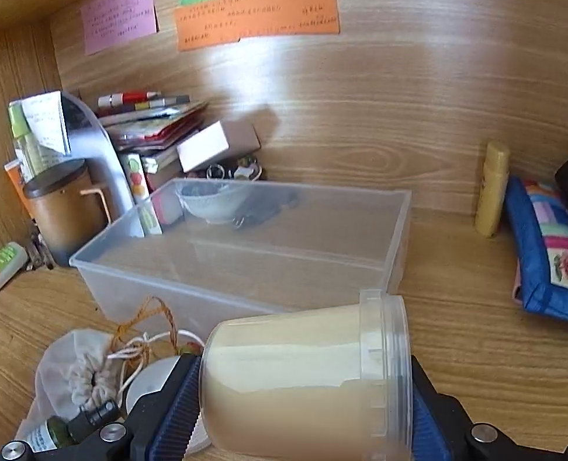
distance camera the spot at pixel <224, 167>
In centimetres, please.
around 42.2 cm

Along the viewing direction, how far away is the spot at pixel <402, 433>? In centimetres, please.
around 8.8 cm

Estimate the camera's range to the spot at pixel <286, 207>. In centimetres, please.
around 35.2 cm

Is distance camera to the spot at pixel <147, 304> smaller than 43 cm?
yep

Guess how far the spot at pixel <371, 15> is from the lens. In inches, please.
around 12.9 in

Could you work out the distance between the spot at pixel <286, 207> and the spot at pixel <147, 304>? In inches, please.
around 6.4 in

